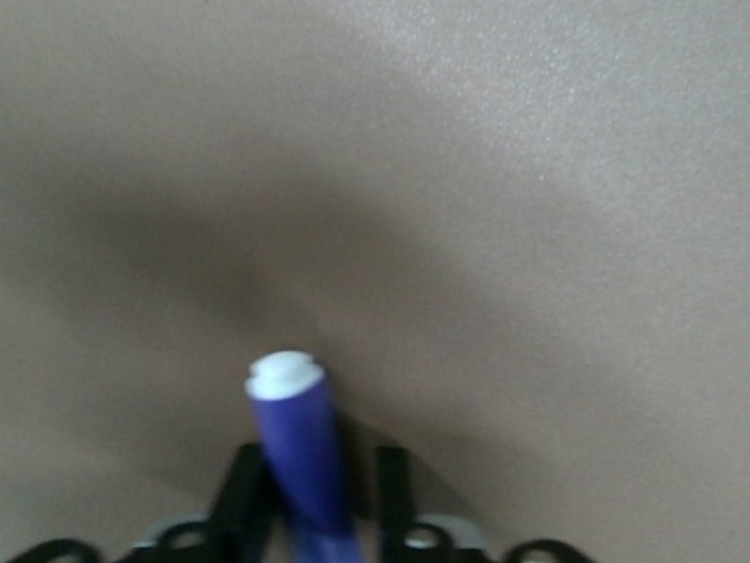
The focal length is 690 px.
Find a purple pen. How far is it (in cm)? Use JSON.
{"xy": [286, 387], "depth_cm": 13.7}
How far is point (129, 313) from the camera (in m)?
0.145
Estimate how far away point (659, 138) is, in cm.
13.6
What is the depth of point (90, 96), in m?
0.136
